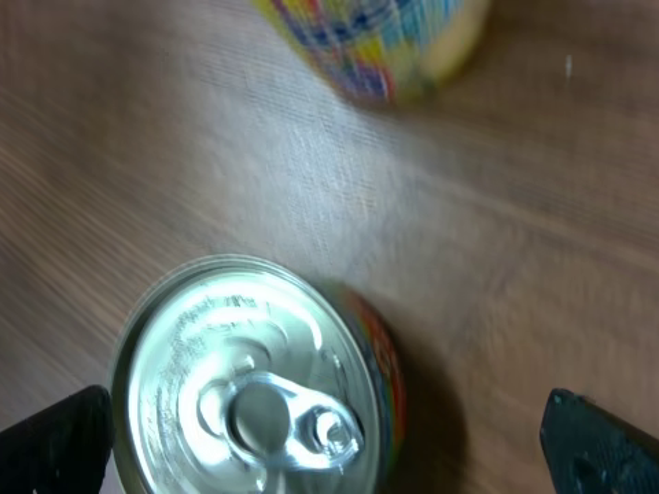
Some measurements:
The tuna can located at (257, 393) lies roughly 19 millimeters from the fingertips.
